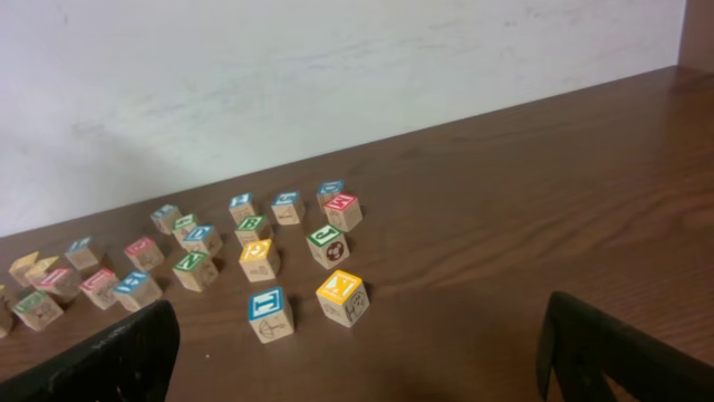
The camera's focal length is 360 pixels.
camera-to-yellow block at pixel column 340, row 285 distance: 301 mm
the yellow block at pixel column 340, row 285 span across: 28 mm
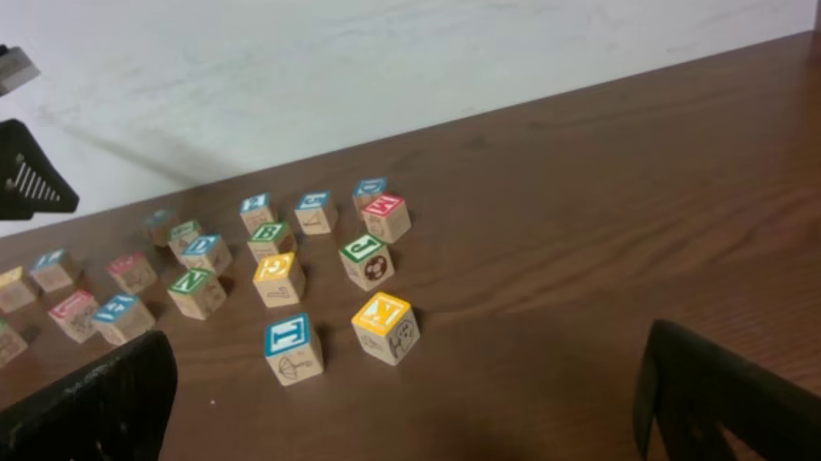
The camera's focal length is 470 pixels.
camera-to-yellow block at pixel column 383, row 311 distance: 301 mm
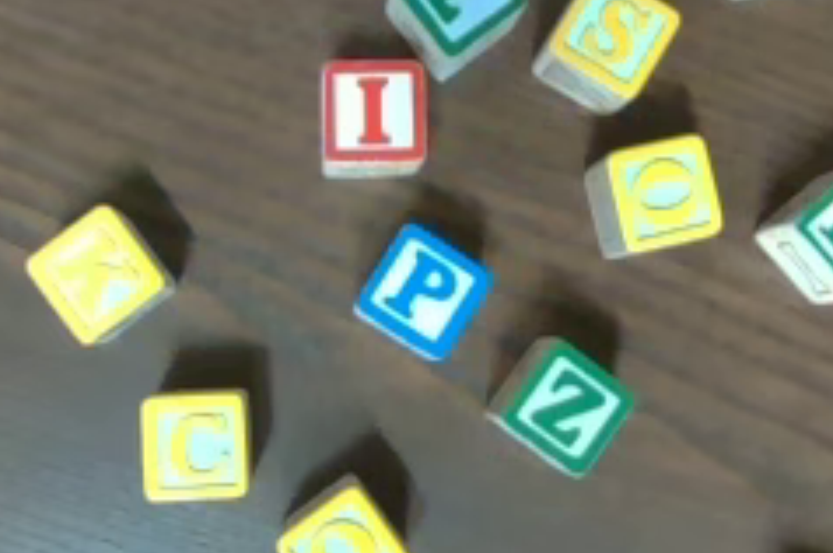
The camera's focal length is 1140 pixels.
camera-to-blue block at pixel column 425, row 295 distance: 330 mm
